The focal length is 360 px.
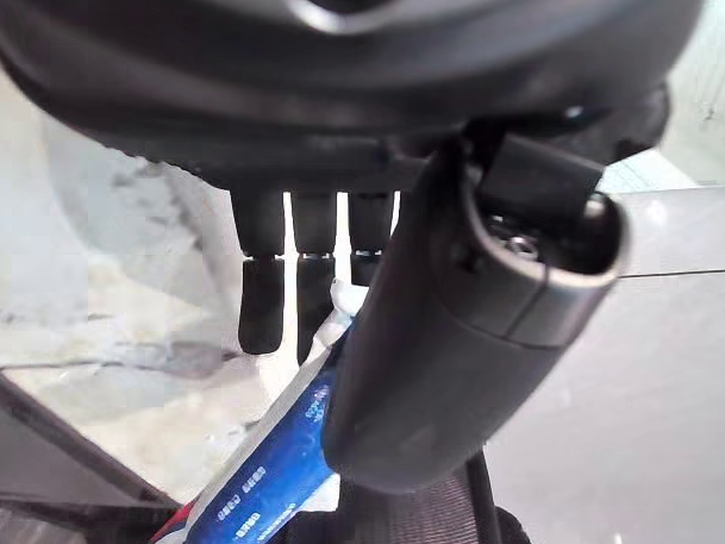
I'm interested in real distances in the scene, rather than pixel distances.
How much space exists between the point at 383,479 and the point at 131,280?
0.11 metres

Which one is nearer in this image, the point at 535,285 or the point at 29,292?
the point at 535,285

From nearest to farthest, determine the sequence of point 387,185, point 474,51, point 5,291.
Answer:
point 474,51 < point 387,185 < point 5,291

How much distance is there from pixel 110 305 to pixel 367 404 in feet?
0.36

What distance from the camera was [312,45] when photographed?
1.74 inches

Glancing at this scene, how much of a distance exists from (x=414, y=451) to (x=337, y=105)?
6.2cm

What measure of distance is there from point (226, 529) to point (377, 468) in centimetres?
8.0

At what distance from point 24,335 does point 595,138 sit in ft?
0.58

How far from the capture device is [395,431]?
67mm

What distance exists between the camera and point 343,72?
46 millimetres

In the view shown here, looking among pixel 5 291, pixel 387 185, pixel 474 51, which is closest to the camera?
pixel 474 51

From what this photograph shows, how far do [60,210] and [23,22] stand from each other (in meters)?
0.07

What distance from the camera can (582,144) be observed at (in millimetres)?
51

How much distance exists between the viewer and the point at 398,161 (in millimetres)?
62

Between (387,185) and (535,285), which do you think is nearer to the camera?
(535,285)

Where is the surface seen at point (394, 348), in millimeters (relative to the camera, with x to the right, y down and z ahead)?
(6, 13, 63)

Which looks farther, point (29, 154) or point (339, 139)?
point (29, 154)

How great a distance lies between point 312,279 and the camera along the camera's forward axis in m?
0.15

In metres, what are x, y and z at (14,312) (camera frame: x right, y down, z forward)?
(-0.121, 0.014, 0.121)

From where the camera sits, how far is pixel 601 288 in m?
0.05

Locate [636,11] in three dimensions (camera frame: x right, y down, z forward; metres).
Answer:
(0.030, -0.029, 0.041)

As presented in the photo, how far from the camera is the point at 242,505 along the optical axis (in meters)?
0.12

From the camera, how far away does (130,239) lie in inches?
4.72
